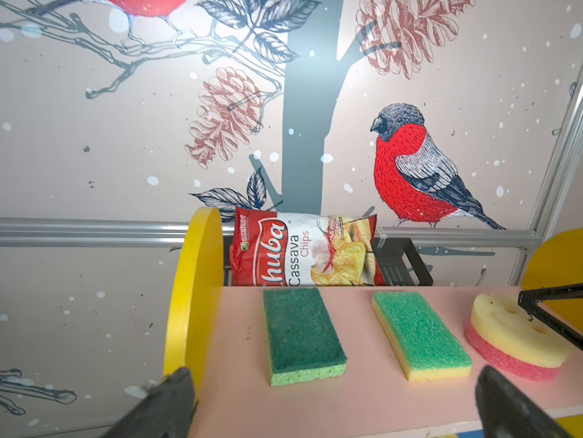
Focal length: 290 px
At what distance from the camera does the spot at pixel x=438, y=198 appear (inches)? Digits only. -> 24.8
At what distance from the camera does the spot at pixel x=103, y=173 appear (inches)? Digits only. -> 20.8
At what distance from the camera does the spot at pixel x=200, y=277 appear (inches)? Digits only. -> 9.4
